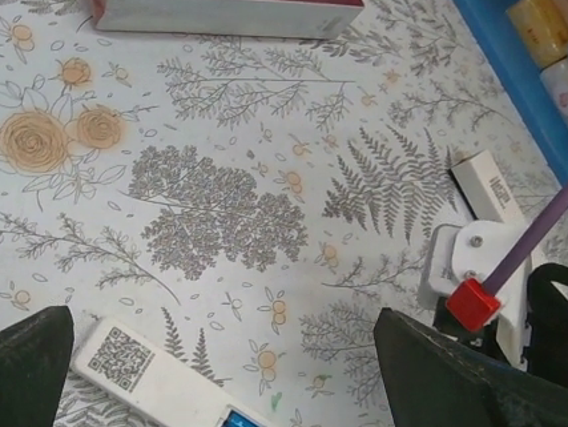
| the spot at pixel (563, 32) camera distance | 54.8 cm |
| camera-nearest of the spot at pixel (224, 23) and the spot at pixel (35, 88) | the spot at pixel (35, 88) |
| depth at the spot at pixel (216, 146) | 36.2 cm |
